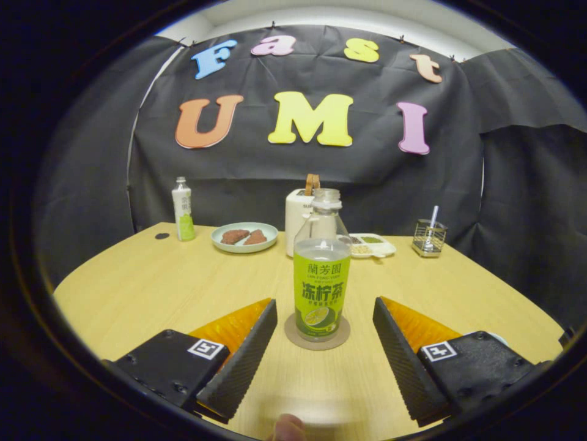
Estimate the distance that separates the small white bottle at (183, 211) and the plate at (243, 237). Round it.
Just about 22 centimetres.
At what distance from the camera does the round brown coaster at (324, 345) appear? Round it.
Maybe 21 centimetres.
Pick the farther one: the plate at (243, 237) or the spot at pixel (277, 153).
The spot at pixel (277, 153) is the farther one.
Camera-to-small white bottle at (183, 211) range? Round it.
54 centimetres.
